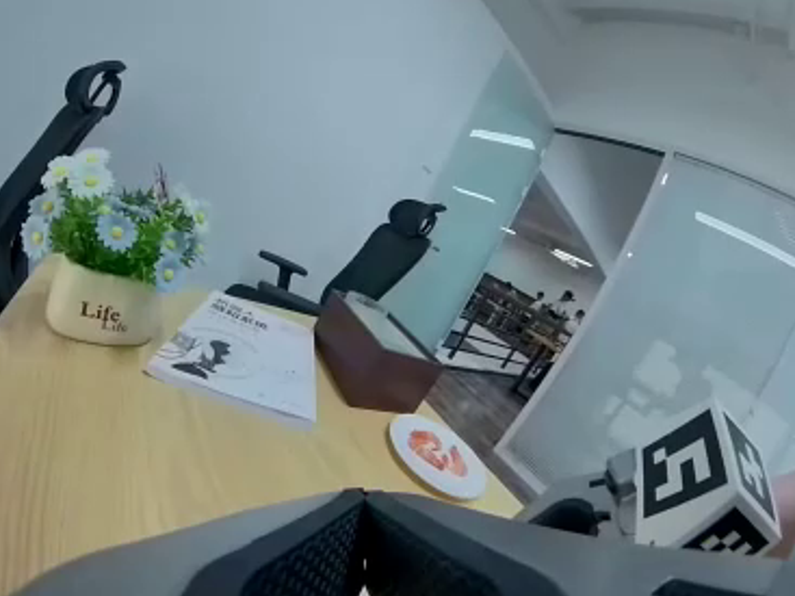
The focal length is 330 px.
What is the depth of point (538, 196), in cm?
288.0
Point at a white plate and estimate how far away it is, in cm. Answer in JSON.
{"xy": [466, 488], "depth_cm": 38.8}
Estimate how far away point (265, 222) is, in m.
1.524
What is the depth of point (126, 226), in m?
0.247
